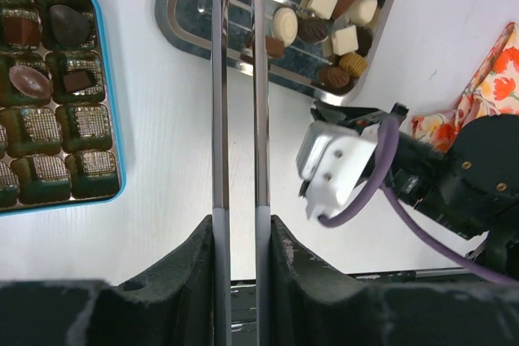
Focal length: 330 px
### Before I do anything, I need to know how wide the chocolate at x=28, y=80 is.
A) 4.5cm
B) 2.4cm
B) 2.4cm

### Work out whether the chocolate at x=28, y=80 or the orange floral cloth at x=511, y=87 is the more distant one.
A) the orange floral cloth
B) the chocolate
A) the orange floral cloth

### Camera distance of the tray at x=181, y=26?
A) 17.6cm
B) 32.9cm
B) 32.9cm

